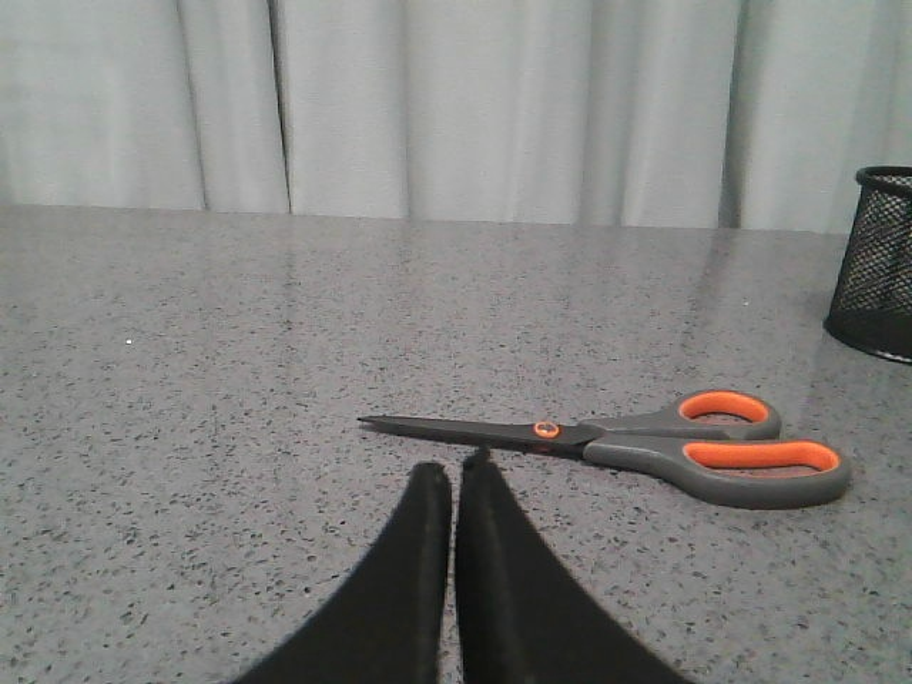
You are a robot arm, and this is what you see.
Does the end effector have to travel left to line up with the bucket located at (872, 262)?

No.

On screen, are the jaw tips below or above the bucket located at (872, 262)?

Below.

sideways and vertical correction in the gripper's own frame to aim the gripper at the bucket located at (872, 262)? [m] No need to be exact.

Right 0.24 m / down 0.04 m.

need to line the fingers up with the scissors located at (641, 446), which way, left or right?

Right.

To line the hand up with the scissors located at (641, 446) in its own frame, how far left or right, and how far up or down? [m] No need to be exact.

Right 0.08 m / down 0.08 m.

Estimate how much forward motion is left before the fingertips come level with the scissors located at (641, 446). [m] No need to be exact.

0.15 m.

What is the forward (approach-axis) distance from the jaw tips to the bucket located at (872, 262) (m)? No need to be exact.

0.29 m.

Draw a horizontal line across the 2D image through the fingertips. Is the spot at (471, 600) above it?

No.

